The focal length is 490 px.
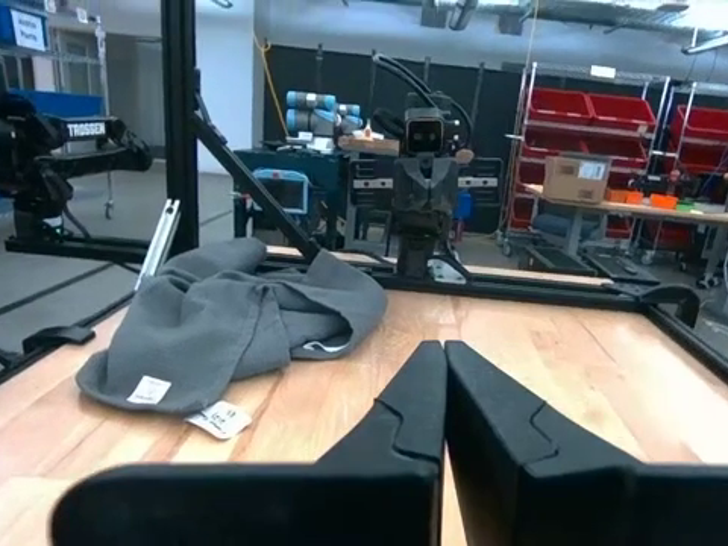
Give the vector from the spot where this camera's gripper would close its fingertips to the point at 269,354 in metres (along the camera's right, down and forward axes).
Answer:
(-0.110, 0.060, 0.377)

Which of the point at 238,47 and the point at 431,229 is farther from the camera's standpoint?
the point at 238,47

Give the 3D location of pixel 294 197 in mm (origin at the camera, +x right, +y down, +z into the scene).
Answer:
(-387, -426, 2831)

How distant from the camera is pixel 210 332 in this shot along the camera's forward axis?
48.8cm

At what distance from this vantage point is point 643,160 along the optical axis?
13.647 feet

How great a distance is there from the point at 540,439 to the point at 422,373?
0.086 ft

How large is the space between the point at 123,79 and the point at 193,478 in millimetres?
5645

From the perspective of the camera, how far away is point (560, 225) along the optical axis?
3863 mm

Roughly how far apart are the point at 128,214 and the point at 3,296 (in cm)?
196.0

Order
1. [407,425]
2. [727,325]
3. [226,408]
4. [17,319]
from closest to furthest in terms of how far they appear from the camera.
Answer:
[407,425], [226,408], [17,319], [727,325]

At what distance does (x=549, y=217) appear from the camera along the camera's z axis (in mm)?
4021

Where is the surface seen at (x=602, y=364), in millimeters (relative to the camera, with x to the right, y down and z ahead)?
(280, 107, 554)

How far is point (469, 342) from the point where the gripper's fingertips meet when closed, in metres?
0.500

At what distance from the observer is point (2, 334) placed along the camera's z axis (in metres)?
2.355

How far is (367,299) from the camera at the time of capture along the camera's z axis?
64.2 cm

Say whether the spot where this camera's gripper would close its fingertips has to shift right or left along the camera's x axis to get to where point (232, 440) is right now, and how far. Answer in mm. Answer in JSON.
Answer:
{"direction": "left", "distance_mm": 119}

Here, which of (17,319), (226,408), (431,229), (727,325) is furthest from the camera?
(727,325)

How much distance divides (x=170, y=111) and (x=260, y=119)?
15.527ft

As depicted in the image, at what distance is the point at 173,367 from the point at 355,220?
2615mm

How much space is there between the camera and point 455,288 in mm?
757

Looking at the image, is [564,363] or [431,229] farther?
[431,229]

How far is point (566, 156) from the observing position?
283.5 centimetres

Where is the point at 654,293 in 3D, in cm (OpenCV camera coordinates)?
(44.8, 3.2, 72.4)

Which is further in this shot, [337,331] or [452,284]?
[452,284]

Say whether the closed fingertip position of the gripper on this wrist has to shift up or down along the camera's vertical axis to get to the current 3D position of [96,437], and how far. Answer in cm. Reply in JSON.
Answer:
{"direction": "down", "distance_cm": 10.5}

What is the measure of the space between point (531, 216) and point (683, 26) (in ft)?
7.415

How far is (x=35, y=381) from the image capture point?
0.450 meters
